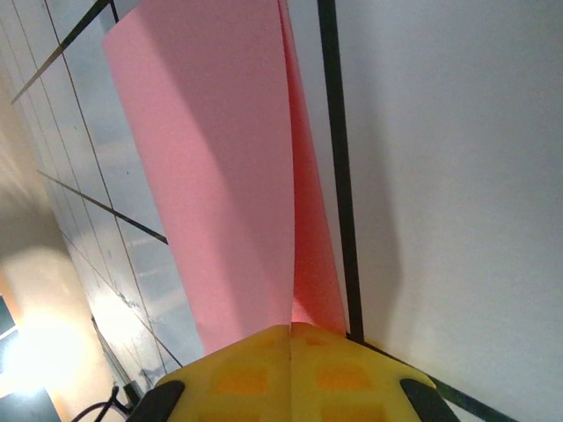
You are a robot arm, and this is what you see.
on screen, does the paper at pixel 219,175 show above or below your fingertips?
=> Above
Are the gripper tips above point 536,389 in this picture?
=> Yes
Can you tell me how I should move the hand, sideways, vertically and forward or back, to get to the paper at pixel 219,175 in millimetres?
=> Left: 21 mm; up: 37 mm; forward: 30 mm
